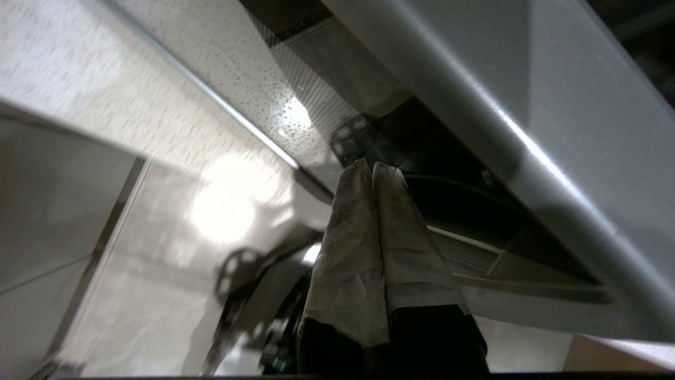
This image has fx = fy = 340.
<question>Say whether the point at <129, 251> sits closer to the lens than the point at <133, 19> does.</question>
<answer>No.</answer>
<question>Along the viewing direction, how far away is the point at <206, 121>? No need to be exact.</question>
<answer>It's about 0.31 meters away.</answer>
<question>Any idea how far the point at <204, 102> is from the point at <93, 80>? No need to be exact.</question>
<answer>Close to 0.09 meters.</answer>
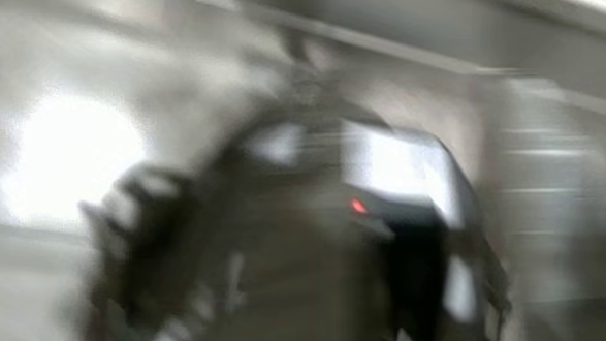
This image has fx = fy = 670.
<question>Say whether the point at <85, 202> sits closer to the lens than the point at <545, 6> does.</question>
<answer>No.</answer>
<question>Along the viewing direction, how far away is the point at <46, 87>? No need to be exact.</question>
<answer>It's about 0.96 meters away.</answer>
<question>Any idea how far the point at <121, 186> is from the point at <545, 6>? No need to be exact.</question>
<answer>Close to 0.75 meters.</answer>
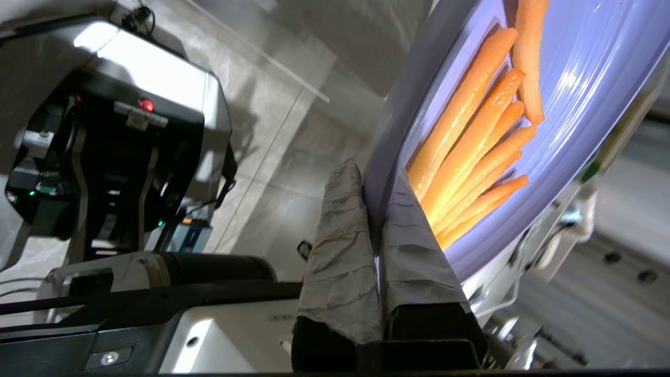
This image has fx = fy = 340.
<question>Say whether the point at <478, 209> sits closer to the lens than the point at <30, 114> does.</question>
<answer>Yes.</answer>
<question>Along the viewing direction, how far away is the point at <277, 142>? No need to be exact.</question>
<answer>It's about 1.24 meters away.</answer>
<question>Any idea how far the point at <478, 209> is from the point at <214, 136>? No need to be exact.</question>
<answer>Close to 0.76 meters.</answer>
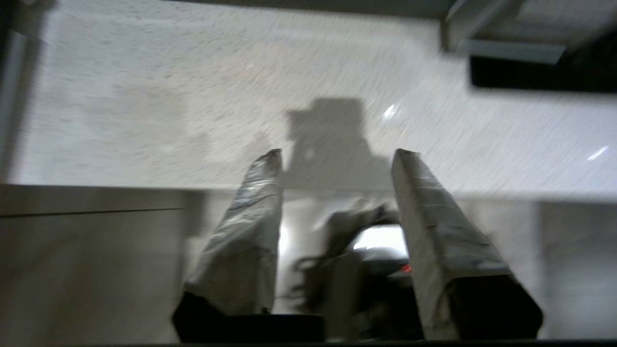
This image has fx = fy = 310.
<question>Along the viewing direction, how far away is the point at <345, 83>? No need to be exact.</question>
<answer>It's about 0.29 meters away.</answer>
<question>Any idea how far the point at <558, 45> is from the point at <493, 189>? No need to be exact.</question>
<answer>Close to 0.14 meters.</answer>
